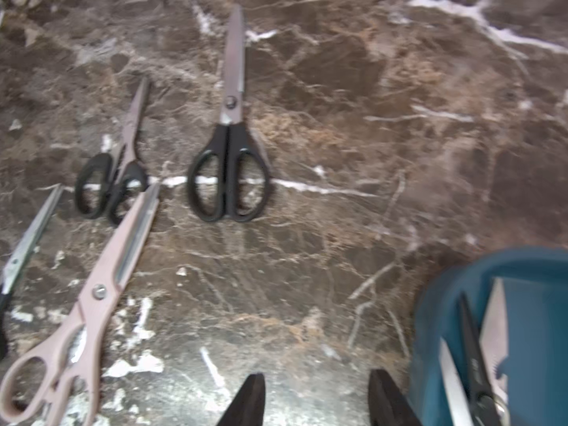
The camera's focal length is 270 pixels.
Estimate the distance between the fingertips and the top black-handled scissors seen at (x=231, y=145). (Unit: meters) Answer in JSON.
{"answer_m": 0.173}
